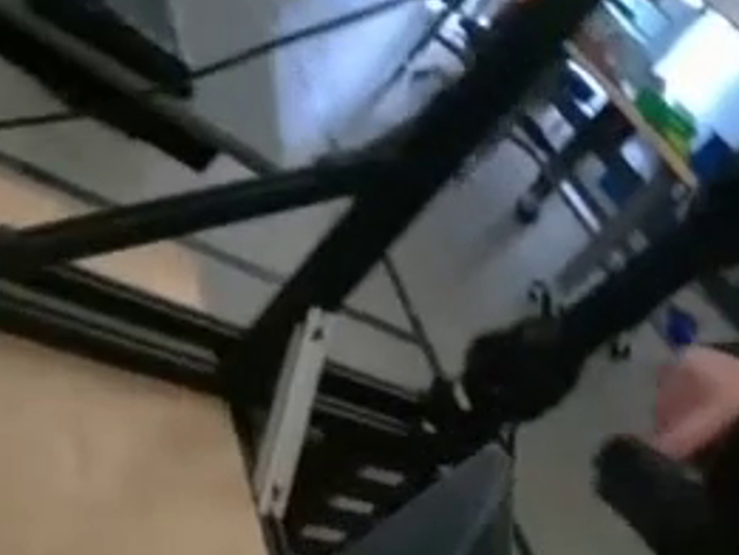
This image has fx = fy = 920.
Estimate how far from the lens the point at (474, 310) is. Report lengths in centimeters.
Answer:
The depth is 364.9 centimeters.
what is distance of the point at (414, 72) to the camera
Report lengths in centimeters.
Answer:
Around 489.1 centimeters.
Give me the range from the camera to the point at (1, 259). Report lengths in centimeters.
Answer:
Close to 60.3 centimeters.
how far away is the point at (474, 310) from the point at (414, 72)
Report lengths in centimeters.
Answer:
My estimate is 173.4 centimeters.
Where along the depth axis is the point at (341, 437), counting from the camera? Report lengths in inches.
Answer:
Maybe 31.4 inches.
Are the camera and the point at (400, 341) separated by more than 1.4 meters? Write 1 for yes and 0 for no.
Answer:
1
